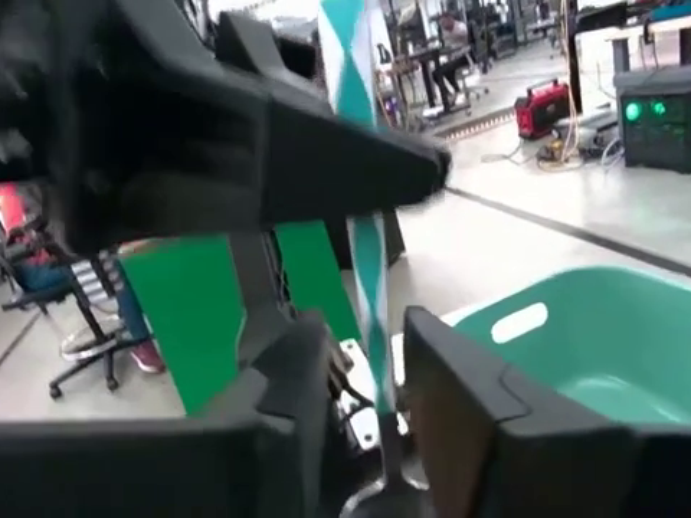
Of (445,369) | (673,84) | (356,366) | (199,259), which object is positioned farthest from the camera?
(673,84)

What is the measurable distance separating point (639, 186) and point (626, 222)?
1.563 feet

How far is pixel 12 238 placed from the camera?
152.9 centimetres

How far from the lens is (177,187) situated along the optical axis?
0.351 ft

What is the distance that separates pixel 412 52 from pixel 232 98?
211.76 inches

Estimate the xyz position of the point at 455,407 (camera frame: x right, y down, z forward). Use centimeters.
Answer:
(1.7, 2.4, 7.6)

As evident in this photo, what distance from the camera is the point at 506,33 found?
509.4cm

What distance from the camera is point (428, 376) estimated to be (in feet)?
0.285

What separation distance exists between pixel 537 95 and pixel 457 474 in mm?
4353

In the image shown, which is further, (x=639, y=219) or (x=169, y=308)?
(x=639, y=219)

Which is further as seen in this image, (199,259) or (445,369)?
(199,259)

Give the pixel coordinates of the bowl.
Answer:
[376, 495]

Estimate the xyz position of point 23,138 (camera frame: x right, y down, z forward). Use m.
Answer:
(-0.071, -0.026, 0.098)

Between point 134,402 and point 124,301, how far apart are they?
493mm

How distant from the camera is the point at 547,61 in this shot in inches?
191.72

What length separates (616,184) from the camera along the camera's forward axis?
2.901m

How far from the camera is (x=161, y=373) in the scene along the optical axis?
7.562ft

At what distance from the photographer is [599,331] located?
1.485 feet
